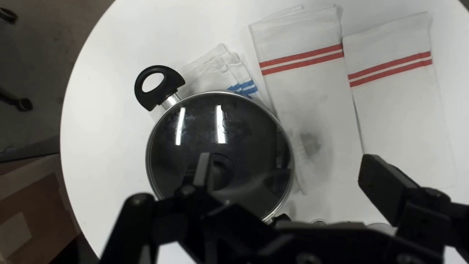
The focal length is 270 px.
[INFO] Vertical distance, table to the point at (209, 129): 11.1 centimeters
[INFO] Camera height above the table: 52.3 centimeters
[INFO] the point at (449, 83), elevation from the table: 0.0 centimeters
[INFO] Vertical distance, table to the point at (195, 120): 10.8 centimeters
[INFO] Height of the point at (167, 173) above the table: 10.0 centimeters
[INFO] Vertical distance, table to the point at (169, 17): 0.0 centimeters
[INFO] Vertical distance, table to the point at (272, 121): 10.8 centimeters
